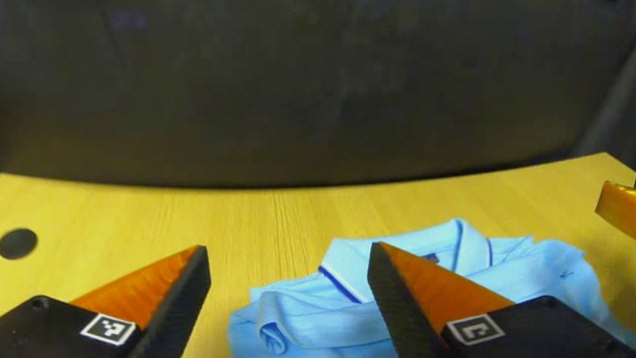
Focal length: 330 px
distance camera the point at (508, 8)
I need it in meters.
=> 0.256 m
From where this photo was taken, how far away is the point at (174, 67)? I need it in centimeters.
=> 23.3 cm
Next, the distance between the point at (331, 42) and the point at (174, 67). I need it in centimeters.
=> 13.8 cm
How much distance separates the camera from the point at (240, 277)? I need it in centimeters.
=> 24.3 cm
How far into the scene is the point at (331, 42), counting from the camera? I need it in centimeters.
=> 24.9 cm
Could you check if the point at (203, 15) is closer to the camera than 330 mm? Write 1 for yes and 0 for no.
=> 1
